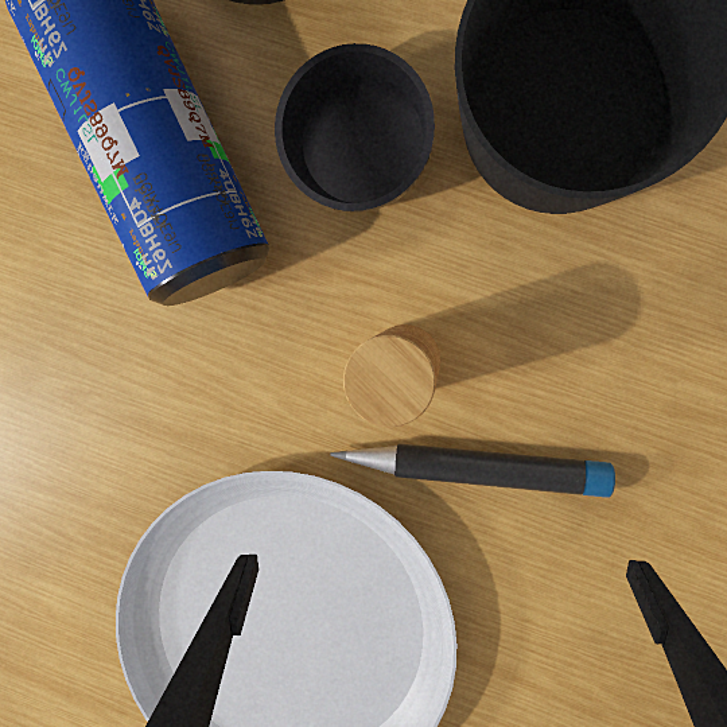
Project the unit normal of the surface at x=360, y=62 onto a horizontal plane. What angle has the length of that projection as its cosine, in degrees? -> 6
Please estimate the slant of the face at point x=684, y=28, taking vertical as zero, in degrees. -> 3
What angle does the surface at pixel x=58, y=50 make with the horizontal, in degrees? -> 15
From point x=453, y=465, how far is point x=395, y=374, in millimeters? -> 73
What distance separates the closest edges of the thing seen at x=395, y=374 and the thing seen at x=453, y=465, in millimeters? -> 20
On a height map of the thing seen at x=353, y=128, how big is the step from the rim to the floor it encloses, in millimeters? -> 23
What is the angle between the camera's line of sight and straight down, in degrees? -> 10
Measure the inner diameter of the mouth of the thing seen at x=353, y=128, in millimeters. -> 57
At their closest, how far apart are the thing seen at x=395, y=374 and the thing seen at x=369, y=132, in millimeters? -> 48
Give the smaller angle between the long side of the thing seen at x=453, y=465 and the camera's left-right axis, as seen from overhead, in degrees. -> 3
